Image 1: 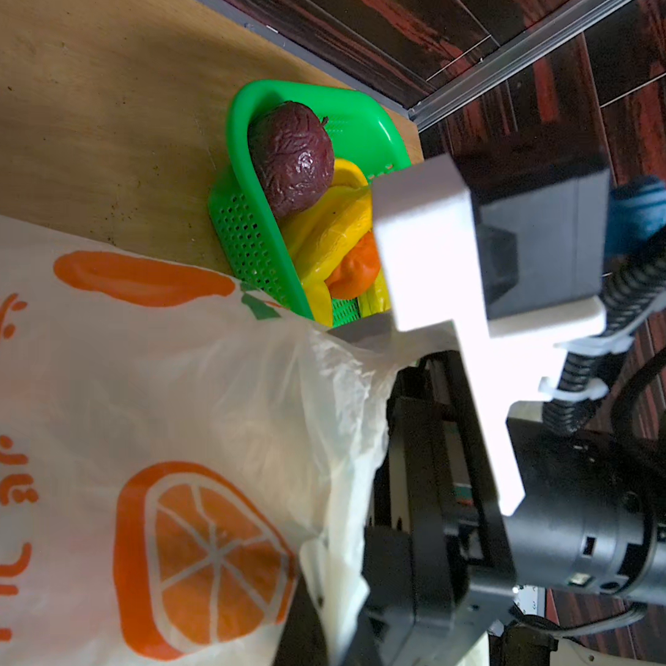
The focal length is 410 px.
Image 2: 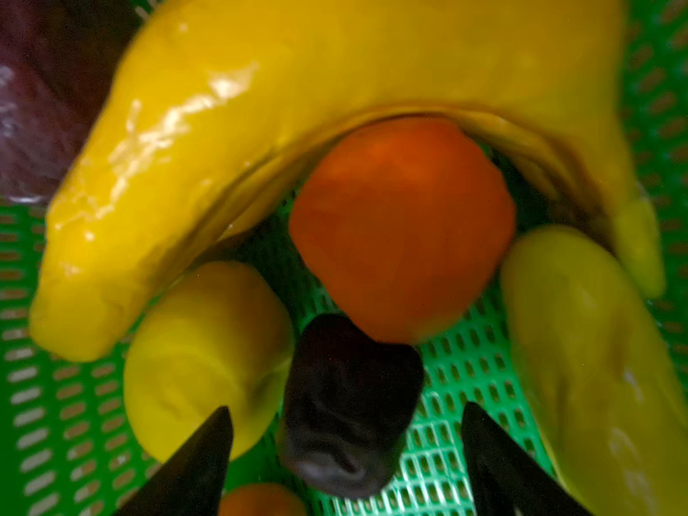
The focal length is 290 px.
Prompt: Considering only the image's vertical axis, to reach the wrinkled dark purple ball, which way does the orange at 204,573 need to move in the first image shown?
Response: up

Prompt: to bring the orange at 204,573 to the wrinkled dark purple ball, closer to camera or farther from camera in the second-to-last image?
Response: farther

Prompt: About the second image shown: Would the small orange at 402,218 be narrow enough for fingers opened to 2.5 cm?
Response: no

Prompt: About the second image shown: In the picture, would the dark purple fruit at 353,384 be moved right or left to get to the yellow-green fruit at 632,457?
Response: right

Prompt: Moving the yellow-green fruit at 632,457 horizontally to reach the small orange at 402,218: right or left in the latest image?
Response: left

